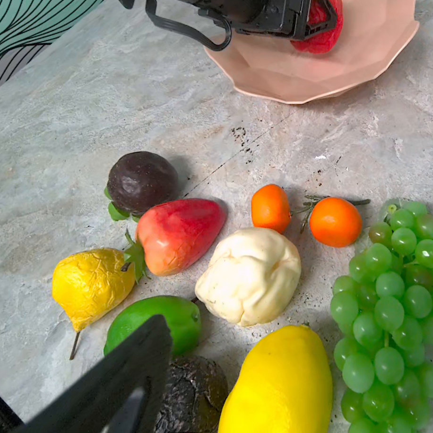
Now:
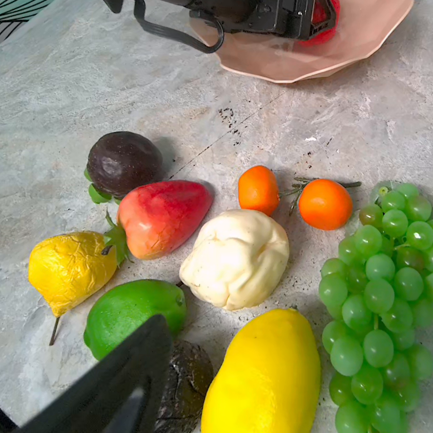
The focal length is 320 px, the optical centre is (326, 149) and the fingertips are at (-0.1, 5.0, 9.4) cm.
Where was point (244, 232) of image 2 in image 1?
[257, 250]
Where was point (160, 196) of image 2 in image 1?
[176, 214]
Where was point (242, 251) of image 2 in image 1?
[256, 269]
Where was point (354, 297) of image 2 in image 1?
[365, 314]
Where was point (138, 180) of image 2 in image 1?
[156, 199]
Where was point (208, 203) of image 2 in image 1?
[221, 220]
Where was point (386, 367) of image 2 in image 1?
[397, 384]
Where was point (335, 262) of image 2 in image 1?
[346, 279]
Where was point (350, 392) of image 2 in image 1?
[362, 409]
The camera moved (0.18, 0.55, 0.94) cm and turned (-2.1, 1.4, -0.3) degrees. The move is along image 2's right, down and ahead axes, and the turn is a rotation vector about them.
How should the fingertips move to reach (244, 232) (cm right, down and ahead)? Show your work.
Same point in image 1: (257, 250)
Lens distortion: small
Corrected for the turn = (257, 250) rotated by (2.1, -1.4, 0.3) degrees = (249, 237)
Parallax in x = 249 - 244 = 5 px, too small to triangulate
Depth by eye: about 21.3 cm
Right of the camera: about -5.5 cm
Down from the camera: about 5.2 cm
Offset = (right, down, depth) - fingertips = (-5.5, 5.2, 21.3) - (-0.1, 5.0, 9.4) = (-5.4, 0.2, 11.9) cm
Between the fingers? no
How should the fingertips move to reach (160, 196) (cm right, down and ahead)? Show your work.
Same point in image 1: (176, 214)
Lens distortion: small
Corrected for the turn = (176, 214) rotated by (2.1, -1.4, 0.3) degrees = (167, 202)
Parallax in x = 167 - 160 = 7 px, too small to triangulate
Depth by eye: about 26.5 cm
Right of the camera: about -13.9 cm
Down from the camera: about 3.7 cm
Offset = (right, down, depth) - fingertips = (-13.9, 3.7, 26.5) - (-0.1, 5.0, 9.4) = (-13.8, -1.3, 17.1) cm
Between the fingers? no
